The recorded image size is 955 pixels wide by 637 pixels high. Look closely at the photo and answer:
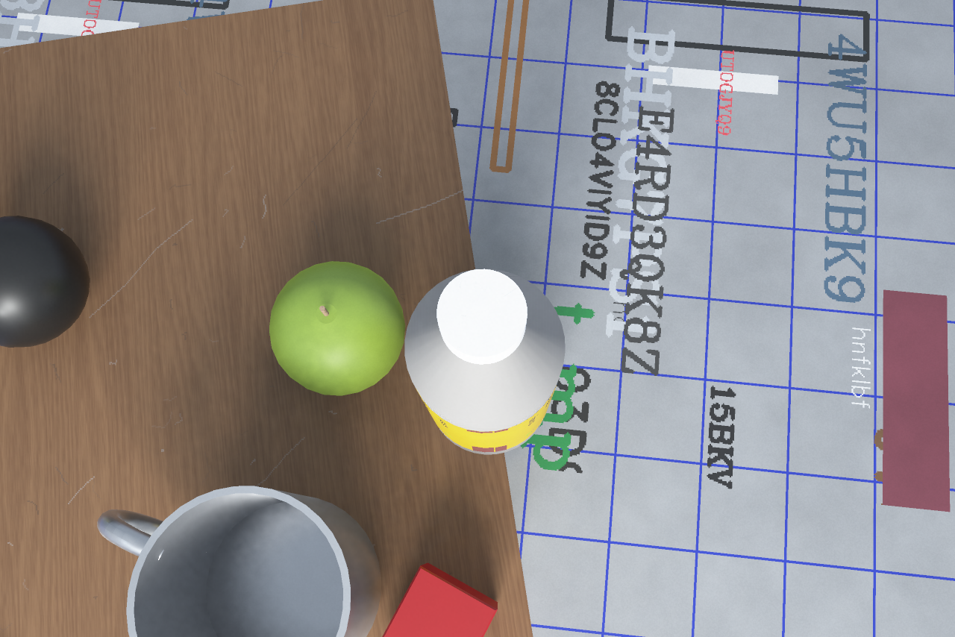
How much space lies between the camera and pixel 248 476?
0.466 metres

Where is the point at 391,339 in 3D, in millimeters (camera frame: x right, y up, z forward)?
(-41, -10, 434)

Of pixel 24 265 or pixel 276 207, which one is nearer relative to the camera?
pixel 24 265

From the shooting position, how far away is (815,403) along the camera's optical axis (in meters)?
0.467

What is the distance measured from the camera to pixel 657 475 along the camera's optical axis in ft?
1.512

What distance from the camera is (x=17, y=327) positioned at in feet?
1.432

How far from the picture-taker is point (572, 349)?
477mm

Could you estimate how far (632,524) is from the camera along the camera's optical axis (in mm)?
455

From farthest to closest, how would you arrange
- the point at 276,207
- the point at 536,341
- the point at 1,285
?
the point at 276,207
the point at 1,285
the point at 536,341

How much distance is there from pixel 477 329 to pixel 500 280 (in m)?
0.018

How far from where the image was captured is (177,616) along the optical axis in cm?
40.6

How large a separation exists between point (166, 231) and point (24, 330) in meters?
0.093

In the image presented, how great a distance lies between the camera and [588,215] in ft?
1.622

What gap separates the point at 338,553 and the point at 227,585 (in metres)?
0.117

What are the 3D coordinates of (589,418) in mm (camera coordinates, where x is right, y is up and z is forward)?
(58, -52, 469)

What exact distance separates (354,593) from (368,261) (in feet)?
0.621

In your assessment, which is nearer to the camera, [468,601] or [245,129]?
[468,601]
